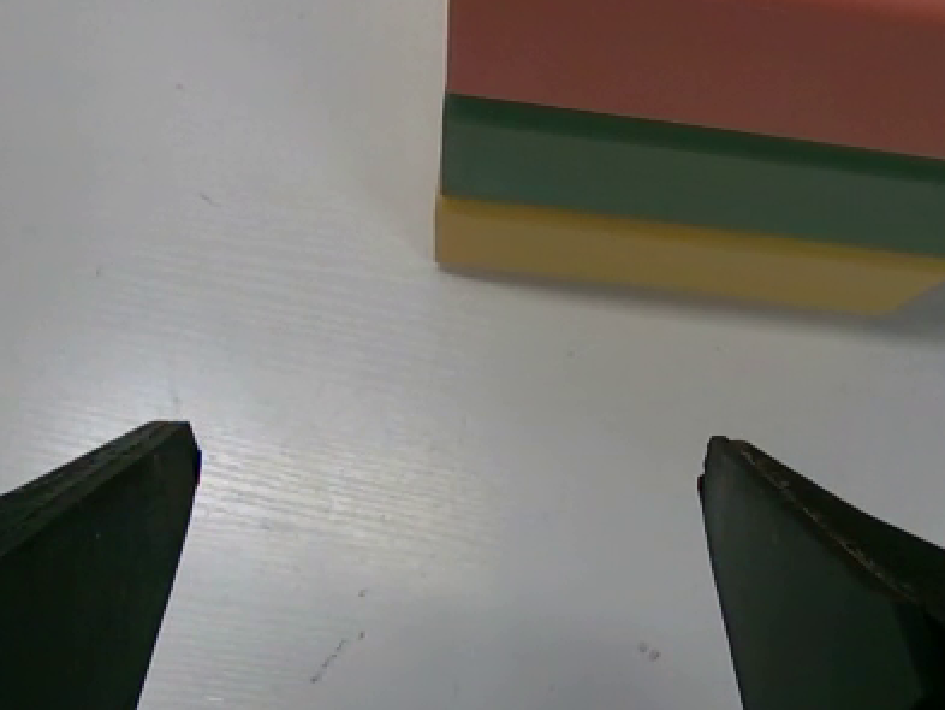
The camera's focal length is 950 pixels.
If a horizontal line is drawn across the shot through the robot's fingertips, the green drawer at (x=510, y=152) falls above it.
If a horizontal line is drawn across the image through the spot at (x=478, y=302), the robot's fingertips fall below it.
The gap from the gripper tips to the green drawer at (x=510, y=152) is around 15.7 cm.
